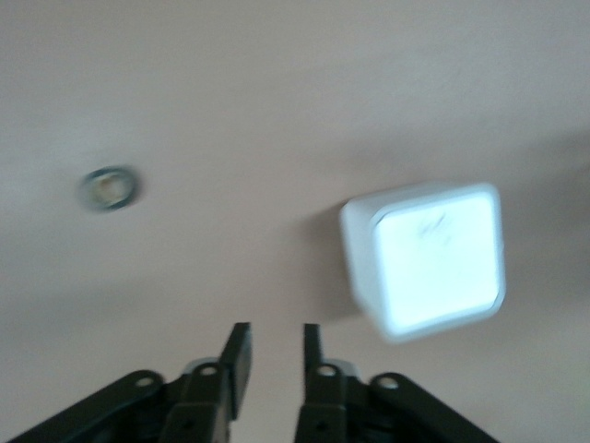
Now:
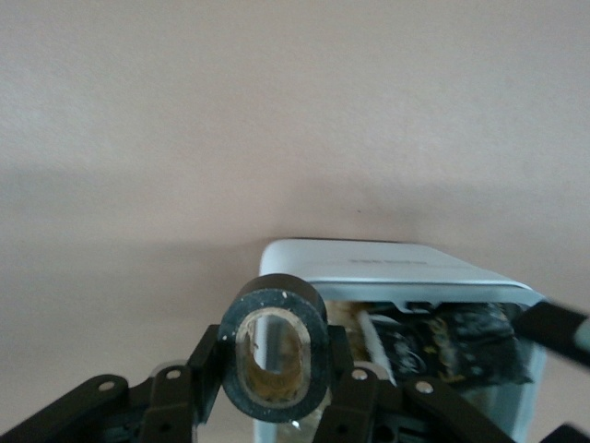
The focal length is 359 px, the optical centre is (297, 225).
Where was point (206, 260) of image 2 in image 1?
[310, 224]
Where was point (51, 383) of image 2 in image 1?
[241, 315]
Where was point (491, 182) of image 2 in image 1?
[461, 136]
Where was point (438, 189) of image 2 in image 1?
[430, 149]
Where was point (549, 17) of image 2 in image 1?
[470, 32]
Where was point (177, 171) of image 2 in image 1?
[284, 178]
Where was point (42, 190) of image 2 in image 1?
[216, 208]
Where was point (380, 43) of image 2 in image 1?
[377, 76]
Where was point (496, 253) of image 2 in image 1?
[475, 177]
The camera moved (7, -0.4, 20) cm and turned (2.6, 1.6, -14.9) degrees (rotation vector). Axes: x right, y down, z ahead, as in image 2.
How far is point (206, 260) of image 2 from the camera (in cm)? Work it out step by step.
Match in image 1: (310, 224)
Lens distortion: small
With the camera's turn undone = (310, 224) rotated by (-2.6, -1.6, 14.9) degrees = (298, 242)
Shift in x = 298 - 206 = 92 px
Pixels from centre = 298 - 297 = 1 px
Depth = (focal length * move right - pixels from centre * move ahead) / shift = (359 * 7 - 1 * 20) / 92 = (2513 - 20) / 92 = 2493 / 92 = 27.1 cm
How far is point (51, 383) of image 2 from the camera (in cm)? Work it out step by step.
Match in image 1: (241, 315)
Lens distortion: small
With the camera's turn undone = (241, 315) rotated by (-2.6, -1.6, 14.9) degrees = (206, 314)
Shift in x = 206 - 51 = 155 px
Pixels from centre = 206 - 297 = -91 px
Depth = (focal length * move right - pixels from centre * move ahead) / shift = (359 * 7 - (-91) * 20) / 155 = (2513 - (-1820)) / 155 = 4333 / 155 = 28.0 cm
